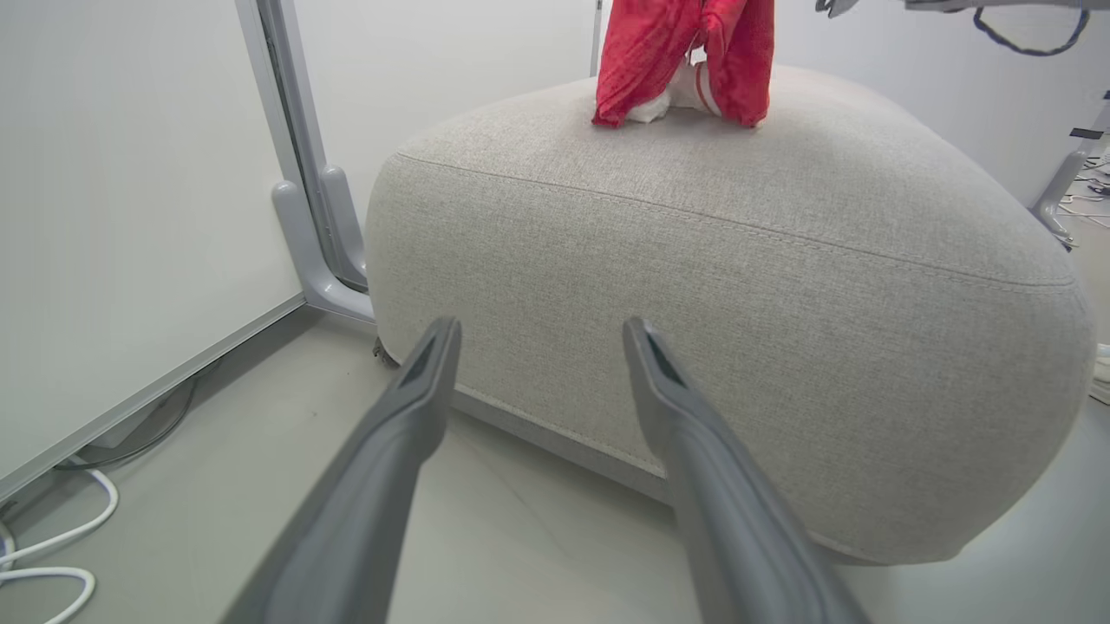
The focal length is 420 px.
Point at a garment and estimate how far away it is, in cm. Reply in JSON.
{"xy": [661, 29], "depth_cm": 28.2}
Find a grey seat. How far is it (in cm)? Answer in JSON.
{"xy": [850, 280], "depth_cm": 23.7}
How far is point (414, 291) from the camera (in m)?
0.385
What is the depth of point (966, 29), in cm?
90.2
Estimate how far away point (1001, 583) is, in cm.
38.3
